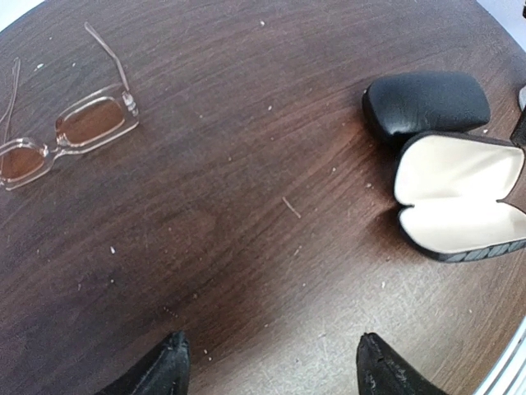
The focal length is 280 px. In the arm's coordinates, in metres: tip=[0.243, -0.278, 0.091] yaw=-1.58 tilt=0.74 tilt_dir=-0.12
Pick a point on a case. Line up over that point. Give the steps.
Case: at (454, 178)
Going straight down, the gripper lands at: (260, 324)
Gap right in the image ≈ 0.152 m
Gap up in the image ≈ 0.101 m
Image right, in the arm's axes = (cos(yaw), sin(yaw)) = (cos(-1.58), sin(-1.58)) = (-0.009, -1.000)
Image up, in the arm's axes = (-sin(yaw), cos(yaw)) = (1.000, -0.009)
Move = gap right × image right + gap up × image up = 0.152 × (-0.009, -1.000) + 0.101 × (1.000, -0.009) = (0.100, -0.153) m
New position = tip + move = (0.243, -0.278) + (0.100, -0.153) = (0.343, -0.431) m
Distance to move = √(0.100² + (-0.153)²) = 0.183 m
Lined up before the move (within 0.02 m)? 0.183 ≥ 0.02, so no
